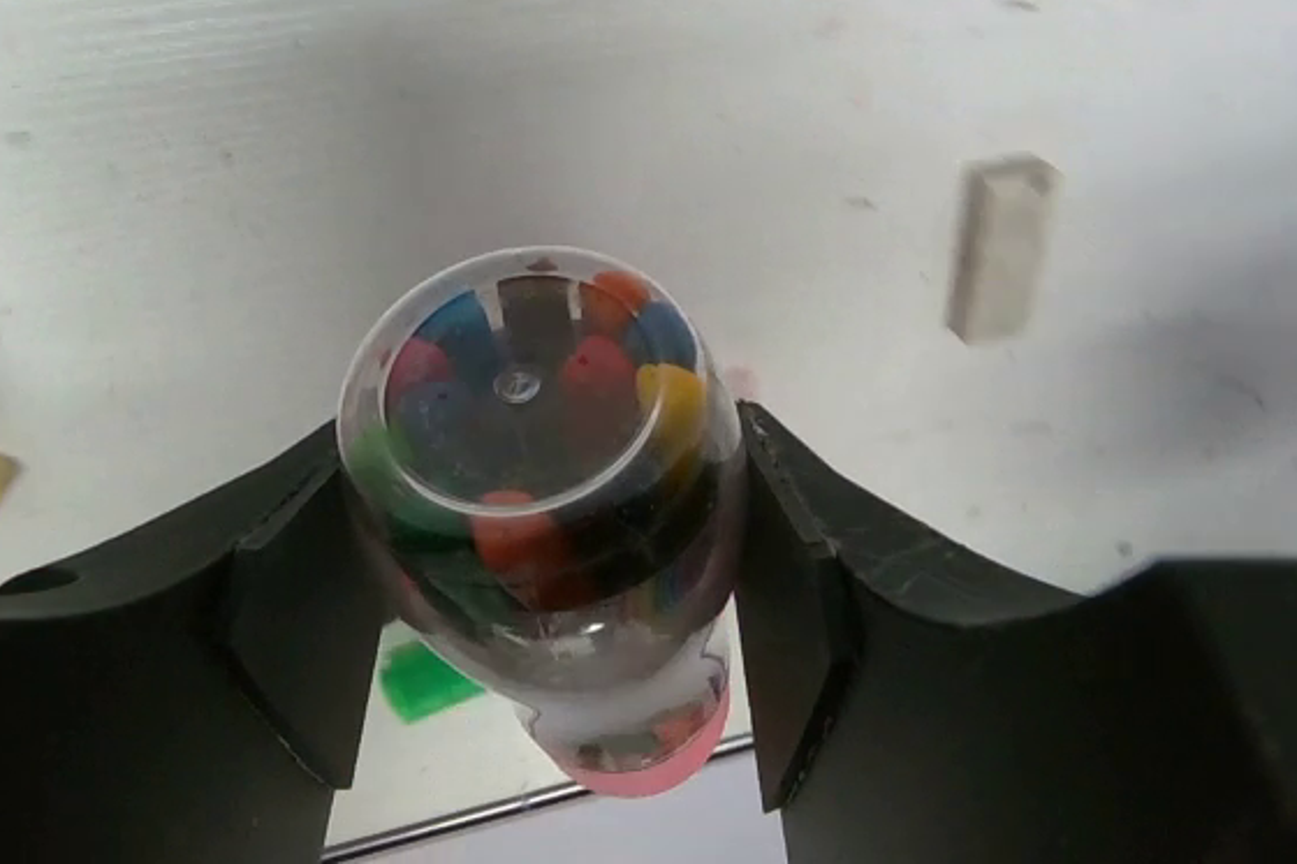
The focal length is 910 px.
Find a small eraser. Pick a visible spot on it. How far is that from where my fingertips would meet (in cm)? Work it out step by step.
Where the fingertips would meet: pixel (563, 419), depth ≈ 14.9 cm
Small eraser: pixel (1008, 193), depth ≈ 24.3 cm
Ahead = object depth - fingertip depth = 24.3 - 14.9 = 9.4 cm
Right of the fingertips ≈ 11.6 cm
Down from the fingertips ≈ -5.0 cm
Total distance = √(ahead² + right² + down²) = √(9.4² + 11.6² + (-5.0)²) = 15.7 cm
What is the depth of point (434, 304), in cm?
12.1
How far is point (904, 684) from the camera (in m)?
0.062
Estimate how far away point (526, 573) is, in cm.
9.8
